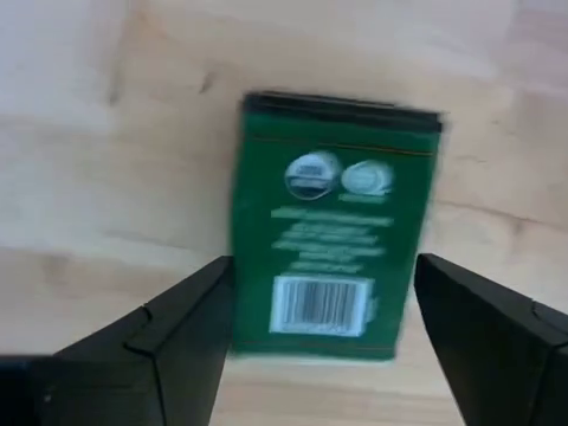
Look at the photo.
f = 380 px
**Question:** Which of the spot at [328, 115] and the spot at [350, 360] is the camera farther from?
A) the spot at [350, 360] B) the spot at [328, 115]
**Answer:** A) the spot at [350, 360]

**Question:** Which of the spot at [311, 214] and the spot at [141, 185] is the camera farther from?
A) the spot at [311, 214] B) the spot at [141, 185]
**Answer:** B) the spot at [141, 185]

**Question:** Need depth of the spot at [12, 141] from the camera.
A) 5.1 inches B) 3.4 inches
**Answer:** A) 5.1 inches

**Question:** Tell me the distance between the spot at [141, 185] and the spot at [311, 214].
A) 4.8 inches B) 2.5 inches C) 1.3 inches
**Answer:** B) 2.5 inches

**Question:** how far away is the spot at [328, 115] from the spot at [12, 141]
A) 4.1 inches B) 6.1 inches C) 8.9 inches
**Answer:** A) 4.1 inches

